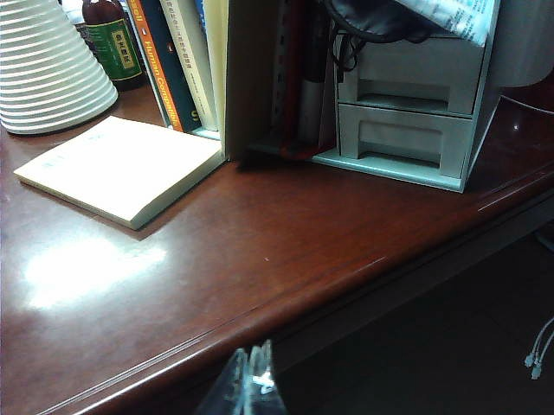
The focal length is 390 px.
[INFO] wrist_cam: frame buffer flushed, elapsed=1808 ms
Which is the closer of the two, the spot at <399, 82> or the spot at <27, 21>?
The spot at <399, 82>.
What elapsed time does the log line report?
1808 ms
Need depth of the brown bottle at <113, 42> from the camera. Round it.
Around 61 cm.
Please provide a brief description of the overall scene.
The photo shows a glossy reddish-brown desk with a pale, thick pad or book lying on it. Behind it are a ridged white object, a dark bottle, several upright books and a grey drawer unit with items on top. A gripper tip is visible at the bottom edge, and the area below the desk is dark.
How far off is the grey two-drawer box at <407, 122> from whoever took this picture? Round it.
Around 34 cm.
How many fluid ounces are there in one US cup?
One US cup contains eight US fluid ounces.
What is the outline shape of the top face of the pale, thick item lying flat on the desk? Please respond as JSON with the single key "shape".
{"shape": "rectangular"}
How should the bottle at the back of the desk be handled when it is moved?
Grip gently and keep upright.
